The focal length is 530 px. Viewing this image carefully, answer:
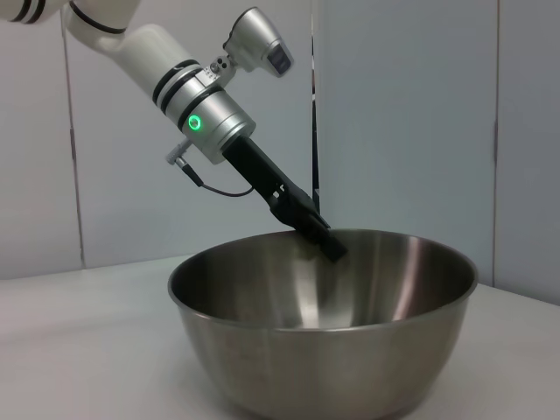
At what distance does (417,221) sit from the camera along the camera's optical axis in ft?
2.567

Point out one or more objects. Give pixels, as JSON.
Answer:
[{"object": "bowl", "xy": [324, 325]}]

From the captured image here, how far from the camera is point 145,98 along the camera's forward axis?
2.735ft

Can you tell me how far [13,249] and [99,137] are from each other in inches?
8.07

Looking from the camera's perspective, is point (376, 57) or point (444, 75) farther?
point (376, 57)

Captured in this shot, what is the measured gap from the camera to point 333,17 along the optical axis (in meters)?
0.921

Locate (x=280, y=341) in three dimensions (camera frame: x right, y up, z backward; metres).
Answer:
(-0.003, -0.074, -0.302)

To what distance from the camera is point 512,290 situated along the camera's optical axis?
642 mm

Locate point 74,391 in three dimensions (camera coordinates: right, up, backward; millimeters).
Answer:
(-164, -140, -416)

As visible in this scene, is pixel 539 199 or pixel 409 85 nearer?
pixel 539 199

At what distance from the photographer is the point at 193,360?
1.549ft

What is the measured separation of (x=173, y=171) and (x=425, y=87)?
0.417m

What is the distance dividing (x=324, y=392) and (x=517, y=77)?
45.1cm

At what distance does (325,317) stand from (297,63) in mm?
579

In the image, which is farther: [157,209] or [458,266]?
[157,209]

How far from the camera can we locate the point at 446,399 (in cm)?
39.1

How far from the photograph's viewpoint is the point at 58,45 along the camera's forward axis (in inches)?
30.10

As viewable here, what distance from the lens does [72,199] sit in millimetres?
808
